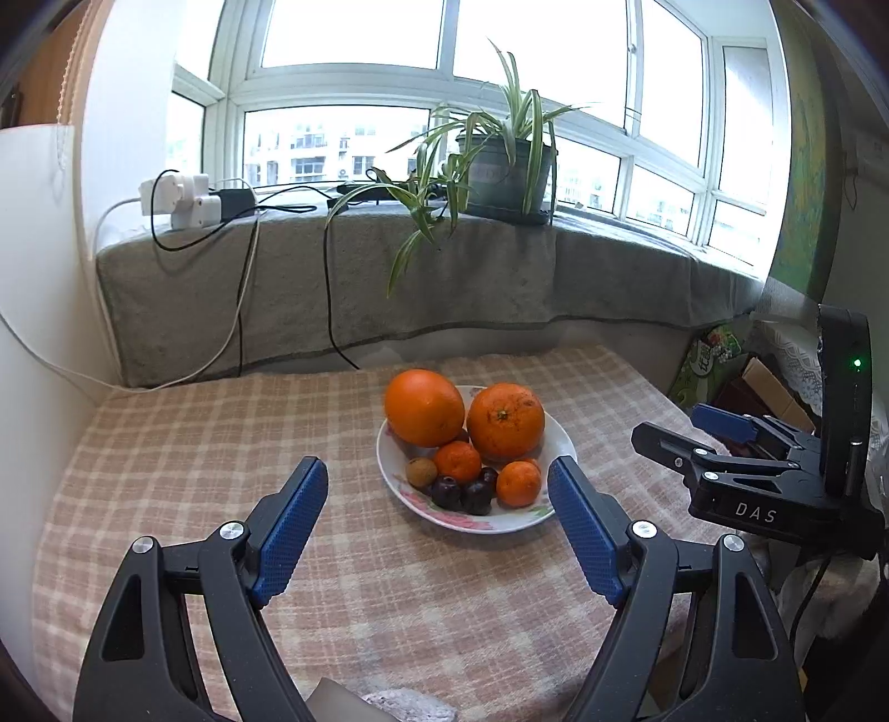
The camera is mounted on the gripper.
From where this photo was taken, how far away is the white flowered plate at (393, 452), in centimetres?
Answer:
28.9 cm
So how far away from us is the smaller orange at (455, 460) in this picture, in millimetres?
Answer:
266 mm
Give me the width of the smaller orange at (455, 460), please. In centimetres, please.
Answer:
3.5 cm
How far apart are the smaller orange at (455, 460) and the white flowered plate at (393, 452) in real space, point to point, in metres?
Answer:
0.057 m
